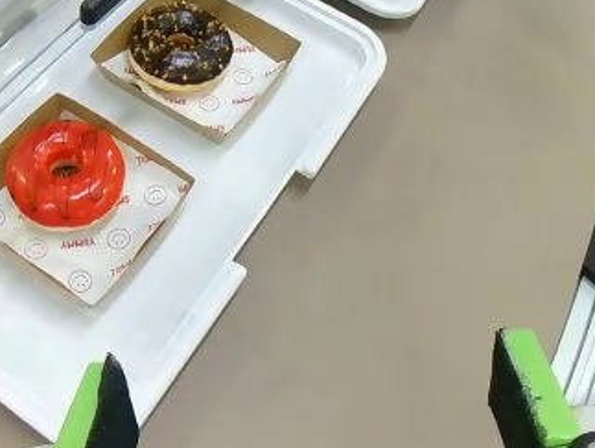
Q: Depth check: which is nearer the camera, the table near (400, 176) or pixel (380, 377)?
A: Pixel (380, 377).
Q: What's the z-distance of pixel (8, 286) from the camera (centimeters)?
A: 46 cm.
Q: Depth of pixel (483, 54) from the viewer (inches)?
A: 27 in.
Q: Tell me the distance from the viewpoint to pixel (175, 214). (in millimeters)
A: 514 mm.
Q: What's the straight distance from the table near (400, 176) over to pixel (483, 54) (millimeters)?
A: 196 mm.
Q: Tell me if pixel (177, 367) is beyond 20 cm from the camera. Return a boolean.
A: True
